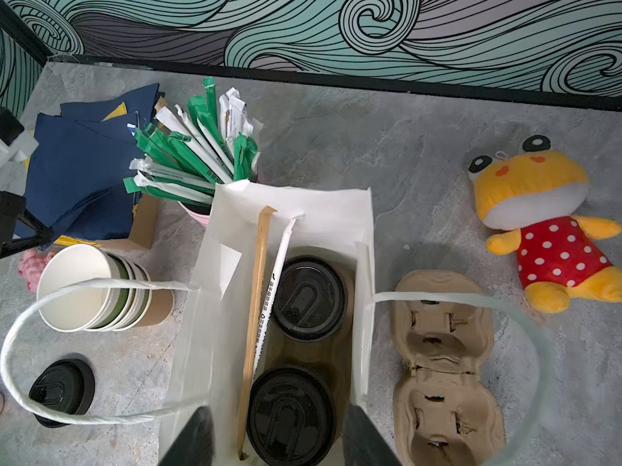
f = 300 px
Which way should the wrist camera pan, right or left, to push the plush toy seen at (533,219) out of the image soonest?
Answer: Left.
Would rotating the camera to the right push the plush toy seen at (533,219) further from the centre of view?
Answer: No.
